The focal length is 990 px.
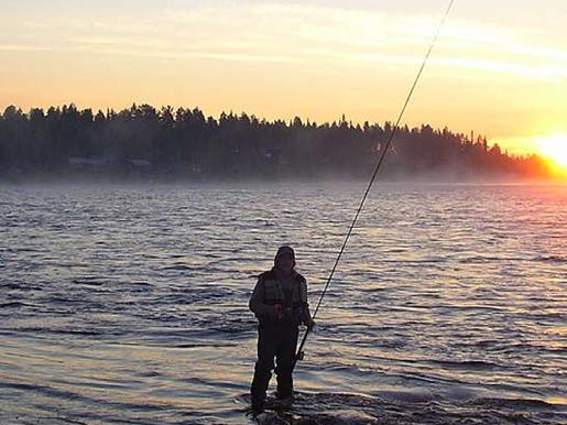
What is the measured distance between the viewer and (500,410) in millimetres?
14388

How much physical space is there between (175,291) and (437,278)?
949 centimetres

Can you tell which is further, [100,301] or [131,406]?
[100,301]

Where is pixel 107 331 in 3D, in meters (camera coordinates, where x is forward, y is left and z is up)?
(21.09, 3.74, -2.53)

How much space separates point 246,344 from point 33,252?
23.3 m

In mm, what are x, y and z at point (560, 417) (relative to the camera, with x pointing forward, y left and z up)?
(13954, -3920, -2901)

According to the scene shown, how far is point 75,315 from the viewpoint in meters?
23.4

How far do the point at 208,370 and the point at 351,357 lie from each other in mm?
2932

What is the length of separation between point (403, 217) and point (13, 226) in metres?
32.3

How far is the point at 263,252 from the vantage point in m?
42.9

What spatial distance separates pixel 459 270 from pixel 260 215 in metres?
42.8

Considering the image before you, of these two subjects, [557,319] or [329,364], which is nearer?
[329,364]

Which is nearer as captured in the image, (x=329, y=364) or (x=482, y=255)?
(x=329, y=364)

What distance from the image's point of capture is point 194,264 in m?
36.7

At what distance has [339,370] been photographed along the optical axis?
1730 cm

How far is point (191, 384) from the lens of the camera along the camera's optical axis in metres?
15.9

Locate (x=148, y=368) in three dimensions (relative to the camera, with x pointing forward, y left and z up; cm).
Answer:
(1721, 234, -270)

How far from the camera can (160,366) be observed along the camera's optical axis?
17.4 metres

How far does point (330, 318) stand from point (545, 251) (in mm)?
24099

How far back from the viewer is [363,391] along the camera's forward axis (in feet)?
51.3

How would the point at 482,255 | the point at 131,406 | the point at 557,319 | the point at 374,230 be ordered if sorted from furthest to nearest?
the point at 374,230 → the point at 482,255 → the point at 557,319 → the point at 131,406

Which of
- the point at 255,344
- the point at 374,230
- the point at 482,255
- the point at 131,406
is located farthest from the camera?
the point at 374,230

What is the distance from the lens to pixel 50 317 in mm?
23038
